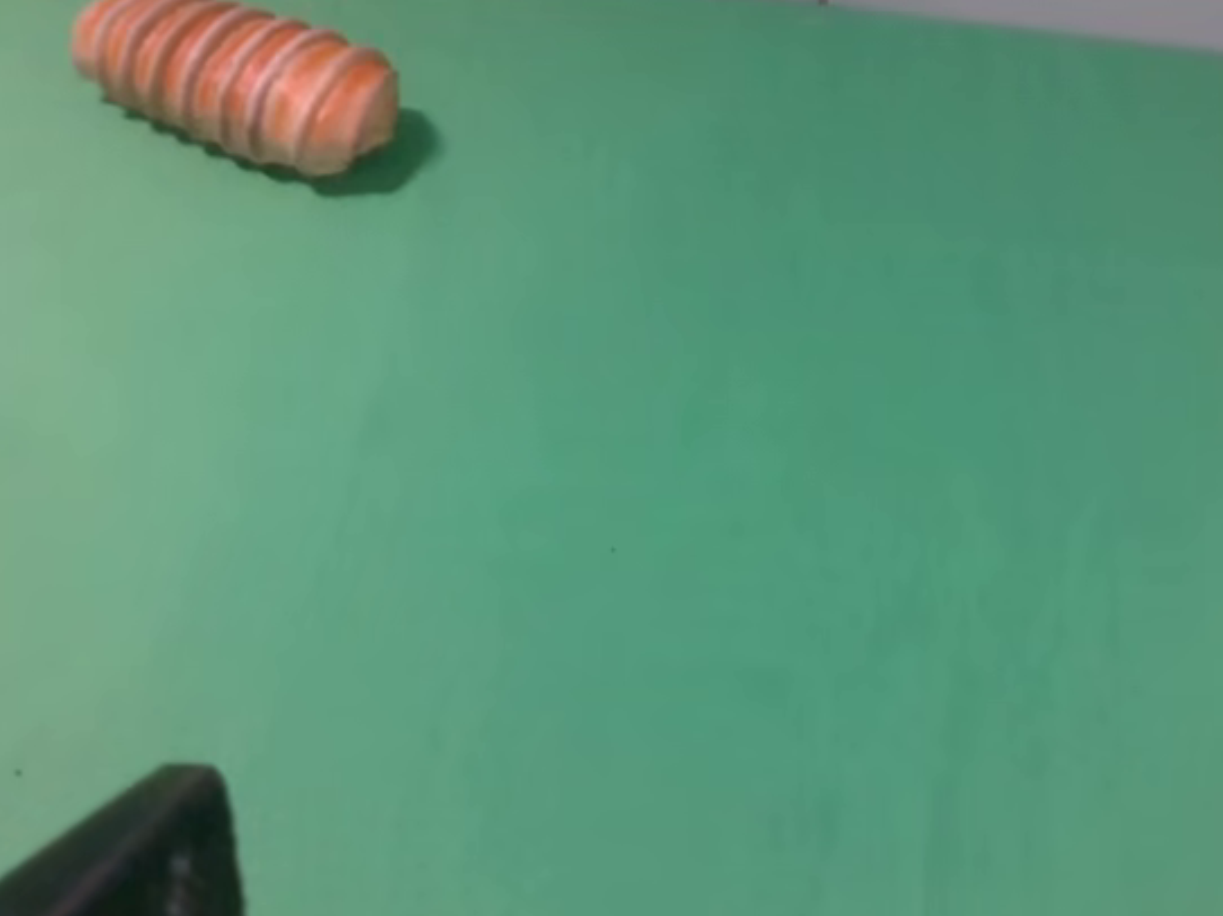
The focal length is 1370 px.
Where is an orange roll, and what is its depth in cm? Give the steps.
Location: (269, 89)
Edge pixels: (73, 29), (394, 129)
Size in pixels = √((394 − 73)² + (129 − 29)²) = 336 px
Actual size ≈ 13.9 cm
Depth = focal length × actual size ÷ size in pixels = 1370 × 13.9 ÷ 336 = 56.7 cm
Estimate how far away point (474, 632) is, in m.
0.428
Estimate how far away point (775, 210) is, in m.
0.559
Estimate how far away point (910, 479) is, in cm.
46.9
